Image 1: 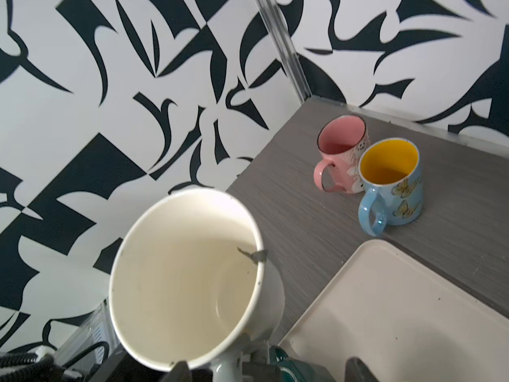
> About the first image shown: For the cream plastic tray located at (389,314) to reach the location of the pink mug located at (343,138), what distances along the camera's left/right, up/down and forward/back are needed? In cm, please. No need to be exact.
left by 4, up by 27, forward by 10
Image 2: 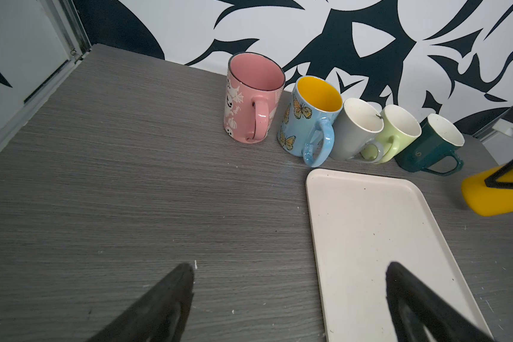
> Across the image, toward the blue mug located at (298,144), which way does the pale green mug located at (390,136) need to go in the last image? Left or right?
left
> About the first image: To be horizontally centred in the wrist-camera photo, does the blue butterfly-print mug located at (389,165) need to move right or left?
left
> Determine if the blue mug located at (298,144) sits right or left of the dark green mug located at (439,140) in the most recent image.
left
